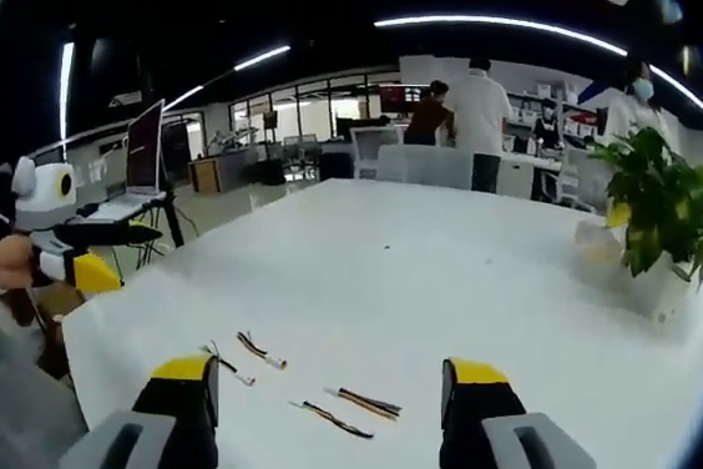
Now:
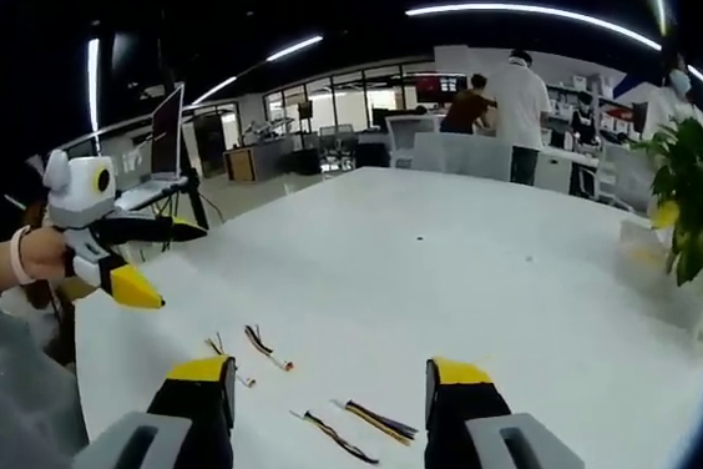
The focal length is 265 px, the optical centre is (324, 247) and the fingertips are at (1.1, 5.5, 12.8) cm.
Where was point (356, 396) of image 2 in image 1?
[345, 384]
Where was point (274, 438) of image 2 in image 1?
[279, 426]
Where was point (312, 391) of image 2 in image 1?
[307, 383]
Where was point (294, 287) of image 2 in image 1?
[278, 295]
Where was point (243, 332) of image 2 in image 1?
[236, 338]
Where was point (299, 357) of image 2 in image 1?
[292, 355]
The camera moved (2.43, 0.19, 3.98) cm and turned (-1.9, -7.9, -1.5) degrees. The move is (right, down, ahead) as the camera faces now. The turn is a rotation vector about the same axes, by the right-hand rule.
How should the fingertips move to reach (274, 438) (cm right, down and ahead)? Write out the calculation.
In image 1: (279, 426)
Lens distortion: noticeable, but triangulation still works here
Without the rotation = (279, 426) rotated by (1.9, 7.9, 1.5) degrees = (312, 410)
Shift in x = 312 − 274 = 38 px
Pixels from centre = 312 − 324 = -12 px
Depth = (focal length × move right − pixels from centre × move ahead) / shift = (265 × 2.43 − (-12) × 3.98) / 38 = (643.95 − (-47.76)) / 38 = 691.71 / 38 = 18.2 cm
Right of the camera ≈ -4.3 cm
Down from the camera ≈ 16.6 cm
From the fingertips = (right, down, depth) − fingertips = (-4.3, 16.6, 18.2) − (1.1, 5.5, 12.8) = (-5.4, 11.1, 5.4) cm
Between the fingers? no
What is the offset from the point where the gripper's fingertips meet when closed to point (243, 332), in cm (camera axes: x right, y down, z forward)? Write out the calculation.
In image 1: (236, 338)
Lens distortion: too large to triangulate
Depth ≈ 30.6 cm
Right of the camera ≈ -10.0 cm
Down from the camera ≈ 10.6 cm
From the fingertips = (right, down, depth) − fingertips = (-10.0, 10.6, 30.6) − (1.1, 5.5, 12.8) = (-11.1, 5.1, 17.8) cm
Between the fingers? no
